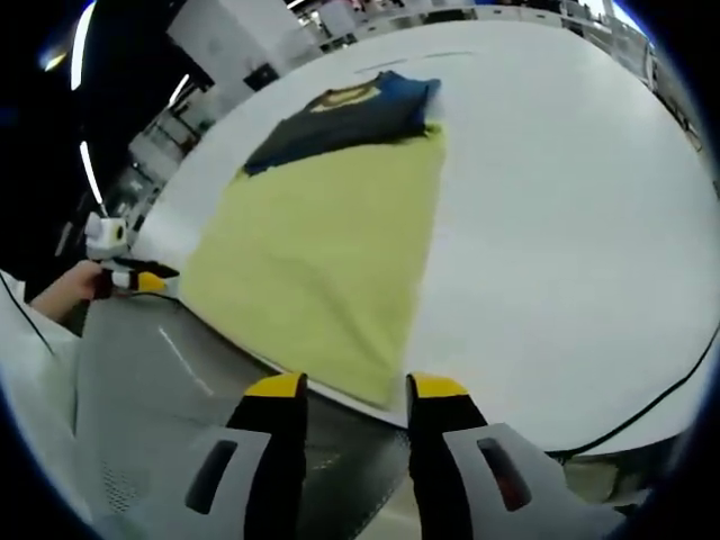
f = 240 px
### More than 40 millimetres between the camera and the surface at (x=459, y=392)?
Yes

### Is the surface at (x=180, y=133) nearer to the point the photo was taken from than the surface at (x=215, y=260)?
No

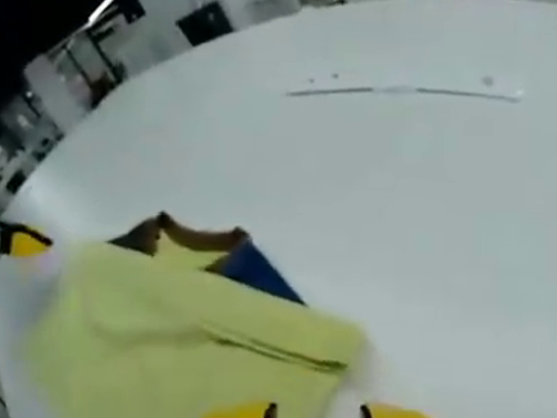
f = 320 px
### More than 600 millimetres between the camera and the surface at (x=397, y=165)?
No

### Is the surface at (x=368, y=264) nearer to the point the photo was taken from than the surface at (x=69, y=273)?
Yes

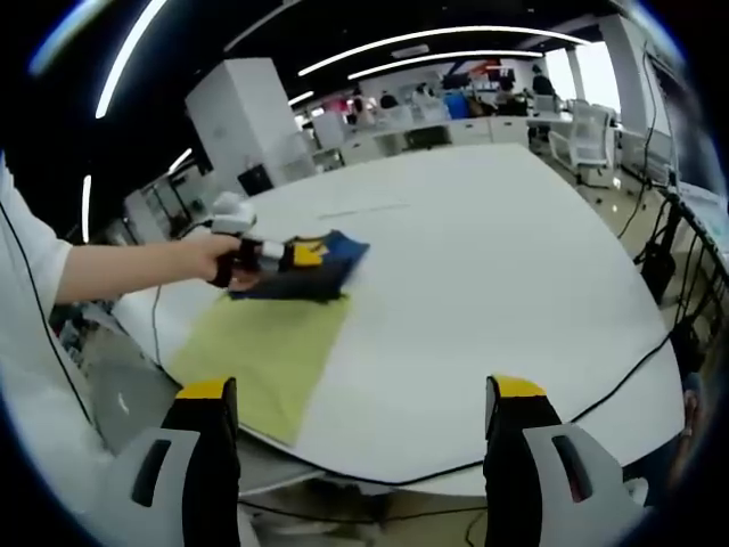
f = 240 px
### More than 1000 millimetres between the camera and the surface at (x=407, y=139)?
Yes

### Is the surface at (x=313, y=140) nearer to the point the photo was taken from than the surface at (x=322, y=345)?
No

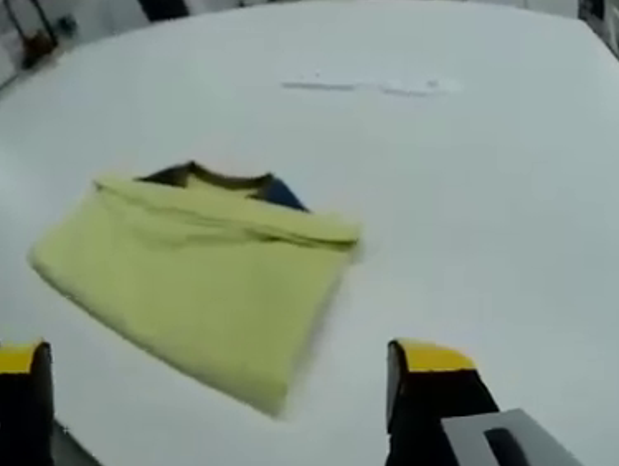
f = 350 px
### More than 1200 millimetres between the camera and the surface at (x=350, y=4)?
No

### Is the surface at (x=311, y=48) nearer to the point the photo was taken from than the surface at (x=2, y=68)?
Yes

